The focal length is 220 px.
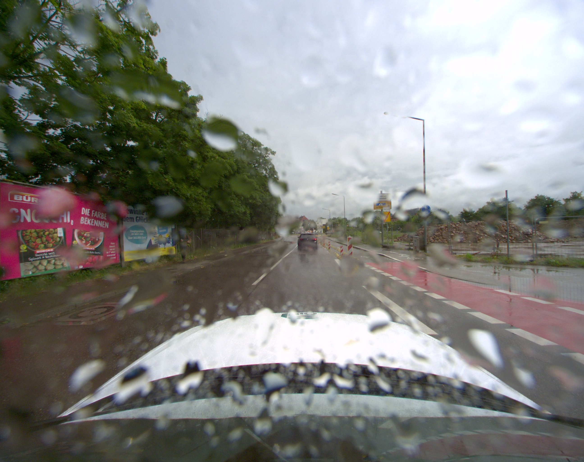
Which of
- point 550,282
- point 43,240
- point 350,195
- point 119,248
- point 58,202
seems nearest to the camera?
point 550,282

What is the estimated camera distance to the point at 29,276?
626 centimetres

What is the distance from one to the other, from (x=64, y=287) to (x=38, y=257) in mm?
1166

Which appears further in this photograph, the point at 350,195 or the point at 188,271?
the point at 350,195

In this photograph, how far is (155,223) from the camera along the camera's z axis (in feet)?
37.9

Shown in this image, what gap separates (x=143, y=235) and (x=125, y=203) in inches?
104

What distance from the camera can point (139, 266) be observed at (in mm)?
10176

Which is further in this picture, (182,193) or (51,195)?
(182,193)

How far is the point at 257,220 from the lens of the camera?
90.2ft

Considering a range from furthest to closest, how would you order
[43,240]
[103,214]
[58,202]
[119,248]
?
[119,248]
[103,214]
[58,202]
[43,240]

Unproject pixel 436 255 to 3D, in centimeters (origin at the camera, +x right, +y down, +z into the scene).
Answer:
(795, 144, 1241)

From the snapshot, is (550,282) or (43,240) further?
(43,240)

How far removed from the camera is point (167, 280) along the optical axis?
26.7 feet

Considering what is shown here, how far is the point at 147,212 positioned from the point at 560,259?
58.9ft

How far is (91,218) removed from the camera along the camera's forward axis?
27.0 feet

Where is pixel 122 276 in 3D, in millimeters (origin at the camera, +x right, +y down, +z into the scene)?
(-6580, 1751, 8290)

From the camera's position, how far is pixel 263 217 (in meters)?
30.4

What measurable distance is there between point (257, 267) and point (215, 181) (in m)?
6.49

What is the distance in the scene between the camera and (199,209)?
11.7m

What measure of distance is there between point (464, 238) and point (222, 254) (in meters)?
24.1

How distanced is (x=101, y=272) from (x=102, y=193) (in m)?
2.96

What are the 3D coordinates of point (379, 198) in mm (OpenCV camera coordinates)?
(7597, -2779, 19974)

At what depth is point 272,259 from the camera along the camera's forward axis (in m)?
12.9
